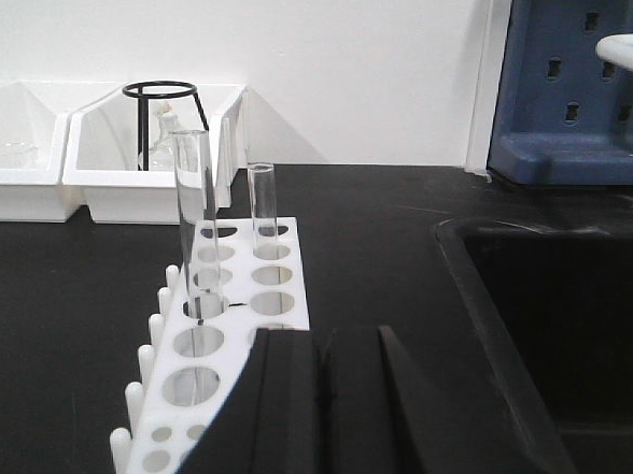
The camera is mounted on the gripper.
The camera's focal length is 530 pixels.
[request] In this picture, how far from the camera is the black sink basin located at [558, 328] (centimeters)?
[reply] It's about 61.7 centimeters away.
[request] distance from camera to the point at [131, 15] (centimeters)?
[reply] 68.1 centimeters or so.
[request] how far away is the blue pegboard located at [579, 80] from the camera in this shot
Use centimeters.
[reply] I'd estimate 67.6 centimeters.
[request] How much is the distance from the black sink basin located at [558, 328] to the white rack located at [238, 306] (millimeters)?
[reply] roughly 473 millimeters
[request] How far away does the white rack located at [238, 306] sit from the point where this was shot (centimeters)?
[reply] Around 27.3 centimeters.
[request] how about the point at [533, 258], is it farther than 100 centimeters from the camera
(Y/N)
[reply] N.
